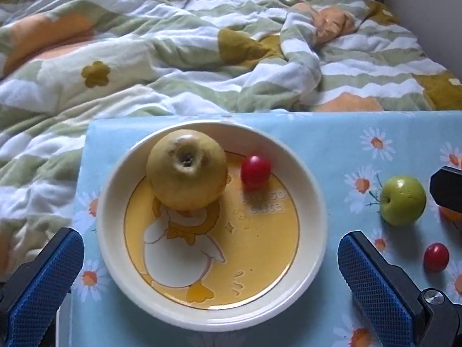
Q1. To slide the green apple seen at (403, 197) to the nearest side edge of the photo, which way should it move, right or left?
A1. right

Q2. If the camera were centred on the green apple and should pan to centre the red tomato seen at (256, 169), which pan direction would be an error, right or left?
A2. right

Q3. Would the plate seen at (229, 264) slide through a gap that the green apple only barely fits through?
A3. no

